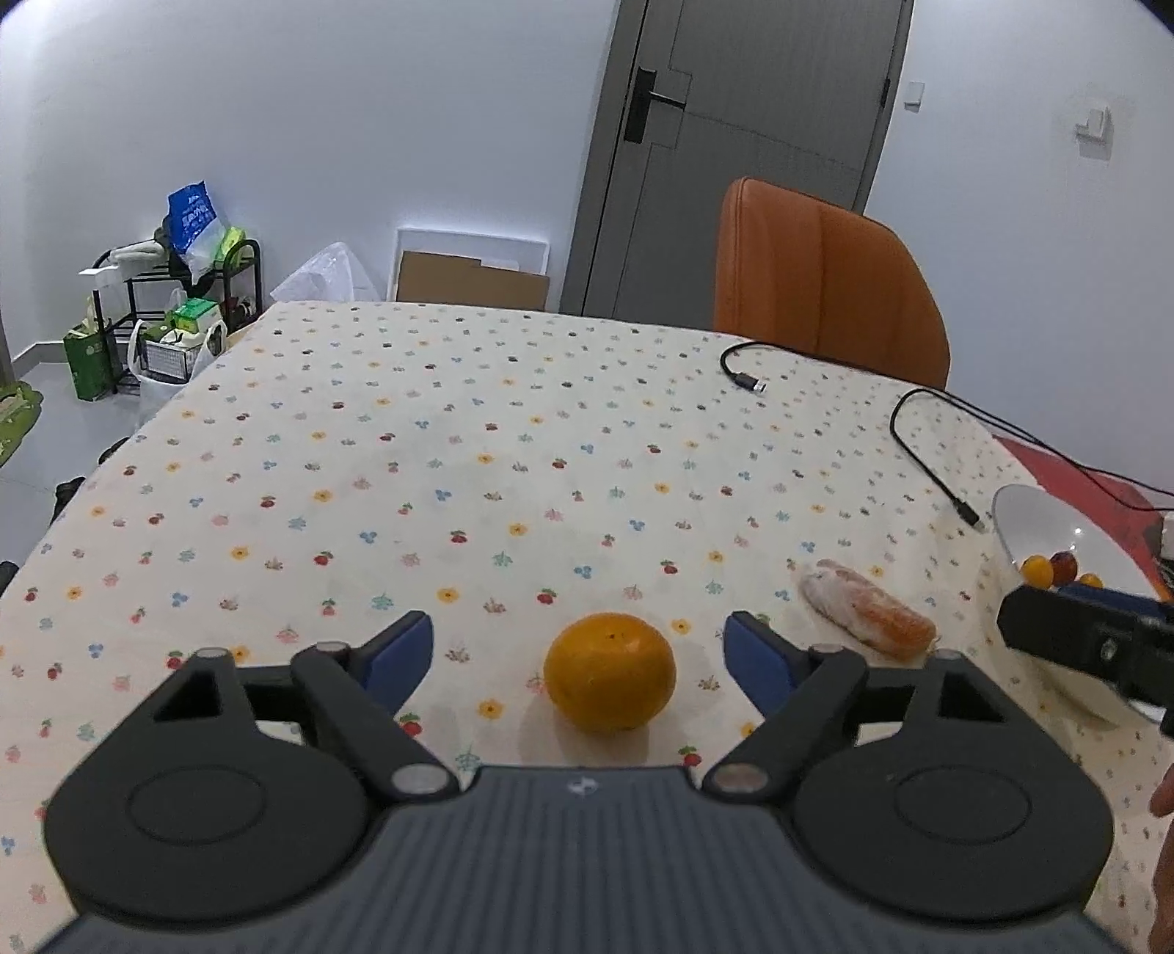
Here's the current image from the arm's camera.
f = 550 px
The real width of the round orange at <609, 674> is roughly 36 mm.
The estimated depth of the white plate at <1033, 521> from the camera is 272 mm.
